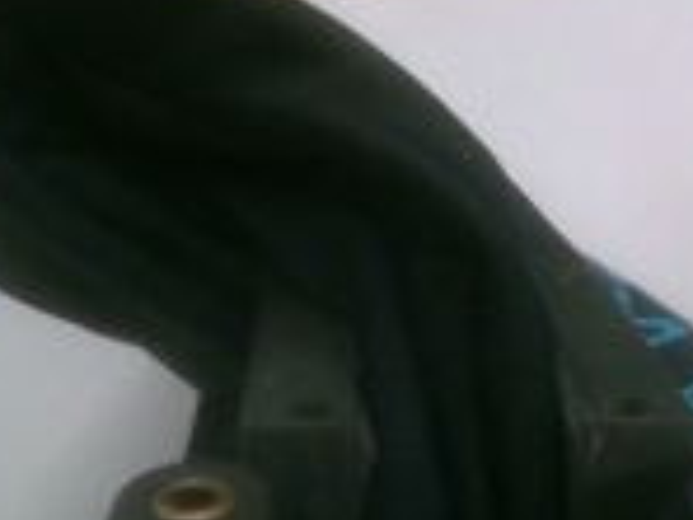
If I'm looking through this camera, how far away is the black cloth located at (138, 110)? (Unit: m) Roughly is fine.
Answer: Depth: 0.10 metres.
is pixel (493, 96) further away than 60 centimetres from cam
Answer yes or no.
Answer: No
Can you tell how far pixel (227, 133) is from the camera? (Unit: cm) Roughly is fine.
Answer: Maybe 10 centimetres.
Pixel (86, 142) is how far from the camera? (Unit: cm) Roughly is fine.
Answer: It's roughly 10 centimetres from the lens.
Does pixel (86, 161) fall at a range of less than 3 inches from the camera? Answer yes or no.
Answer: No
